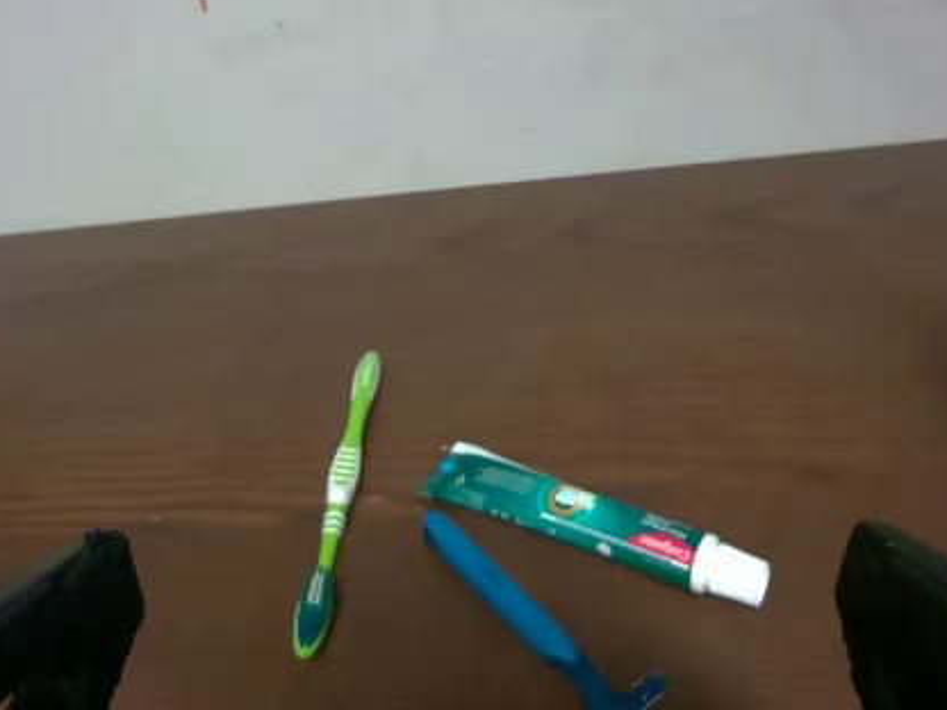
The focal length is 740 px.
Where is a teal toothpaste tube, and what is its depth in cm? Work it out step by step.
Position in the image: (481, 481)
Edge pixels: (440, 466), (765, 586)
Span in pixels = sqrt((765 - 440)^2 + (586 - 466)^2) = 346 px
Actual span: about 14.0 cm
Depth = focal length * actual span / span in pixels = 740 * 14.0 / 346 = 29.9 cm
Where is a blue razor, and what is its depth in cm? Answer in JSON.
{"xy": [488, 576], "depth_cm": 27.2}
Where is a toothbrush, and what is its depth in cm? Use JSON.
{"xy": [315, 606], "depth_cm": 27.5}
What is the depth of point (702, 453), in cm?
33.1
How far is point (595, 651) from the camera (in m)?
0.256
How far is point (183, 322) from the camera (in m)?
0.481
